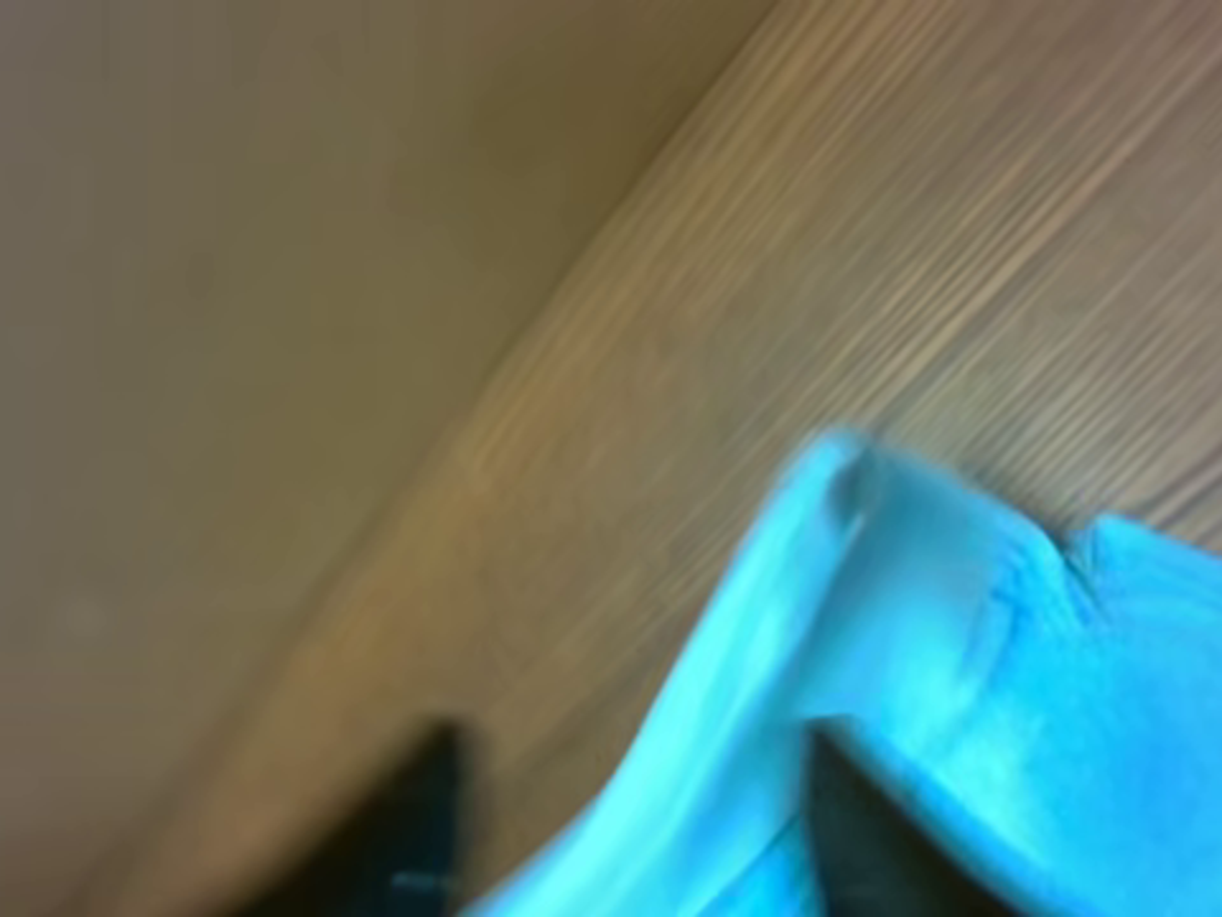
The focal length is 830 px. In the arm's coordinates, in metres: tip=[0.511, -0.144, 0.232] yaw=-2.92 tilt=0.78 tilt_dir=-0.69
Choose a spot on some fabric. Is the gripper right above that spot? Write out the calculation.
Fabric: pixel (1159, 729)
Spot straight below the gripper: (972, 649)
Offset right in the image ≈ 0.054 m
Offset up in the image ≈ -0.023 m
Image right, in the arm's axes = (cos(yaw), sin(yaw)) = (cos(-2.92), sin(-2.92)) = (-0.976, -0.220)
Image up, in the arm's axes = (-sin(yaw), cos(yaw)) = (0.220, -0.976)
Move = offset right * image right + offset up * image up = 0.054 * (-0.976, -0.220) + (-0.023) * (0.220, -0.976) = (-0.058, 0.011) m
Goal = tip + move = (0.511, -0.144) + (-0.058, 0.011) = (0.453, -0.133) m
Distance to move = sqrt((-0.058)^2 + 0.011^2) = 0.059 m
Lined up (within 0.02 m)? 0.059 >= 0.02, so no
